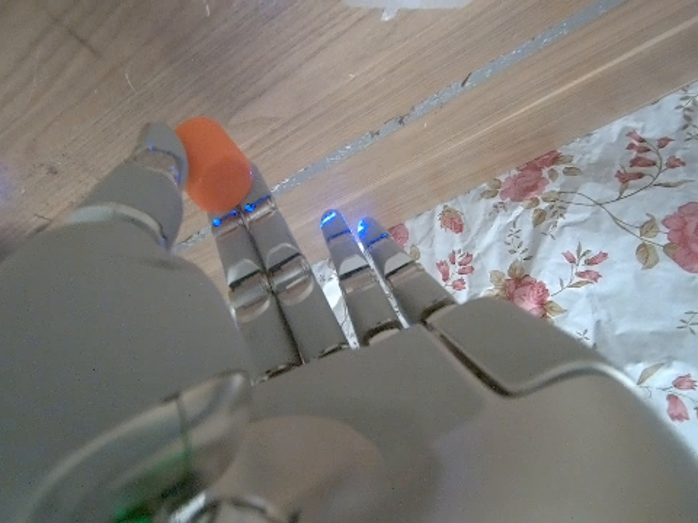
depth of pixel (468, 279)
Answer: I'd say 48.9 centimetres.
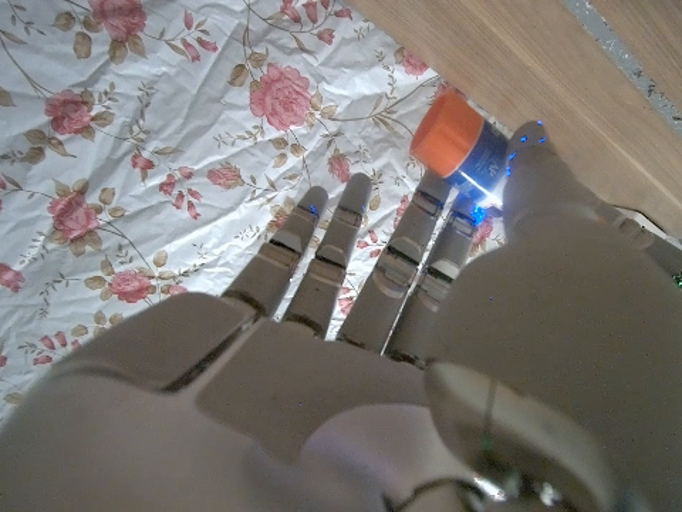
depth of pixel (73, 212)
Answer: I'd say 45.2 centimetres.
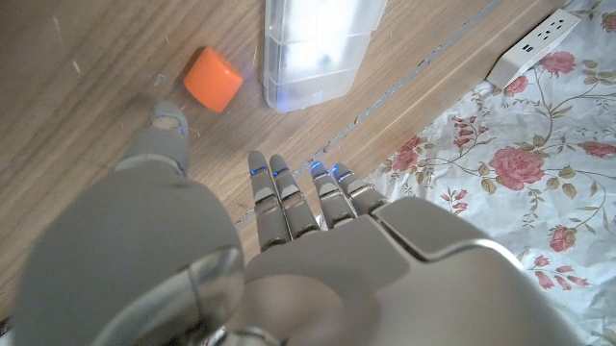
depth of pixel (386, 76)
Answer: I'd say 26.7 centimetres.
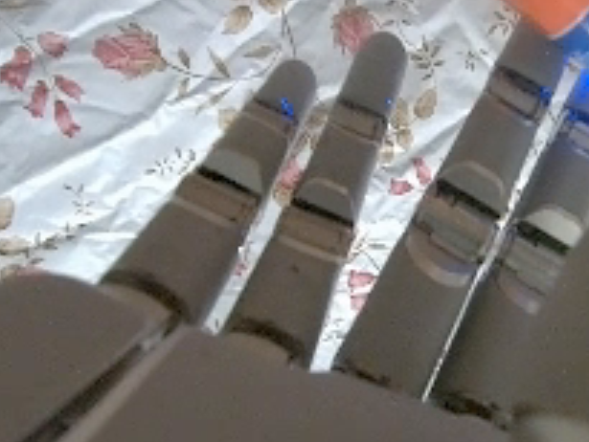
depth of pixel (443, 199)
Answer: I'd say 12.2 centimetres.
